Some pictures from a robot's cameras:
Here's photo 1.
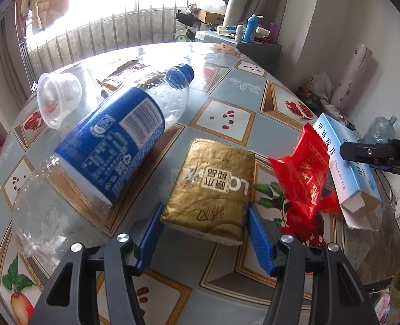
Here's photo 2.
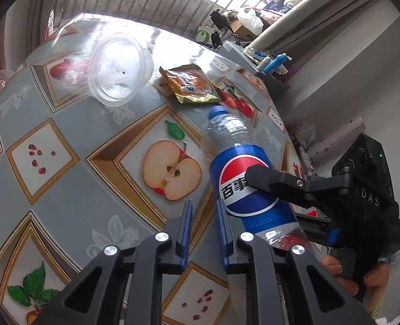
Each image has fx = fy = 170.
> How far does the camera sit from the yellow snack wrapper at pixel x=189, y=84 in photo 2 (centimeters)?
24.4 cm
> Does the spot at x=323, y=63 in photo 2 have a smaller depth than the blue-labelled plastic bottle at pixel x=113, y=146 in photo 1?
nope
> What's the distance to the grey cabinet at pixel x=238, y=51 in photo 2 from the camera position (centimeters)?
84.6 cm
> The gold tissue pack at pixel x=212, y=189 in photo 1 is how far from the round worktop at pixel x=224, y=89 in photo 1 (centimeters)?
18.4 cm
